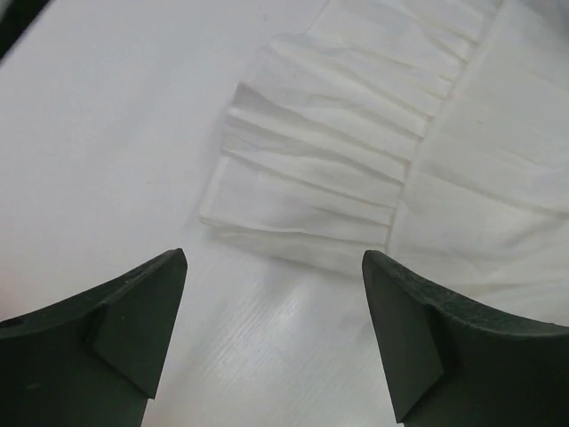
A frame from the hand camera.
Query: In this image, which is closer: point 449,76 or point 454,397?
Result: Point 454,397
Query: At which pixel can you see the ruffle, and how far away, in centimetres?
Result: 329,178, 29.1 centimetres
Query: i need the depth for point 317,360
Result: 27.7 centimetres
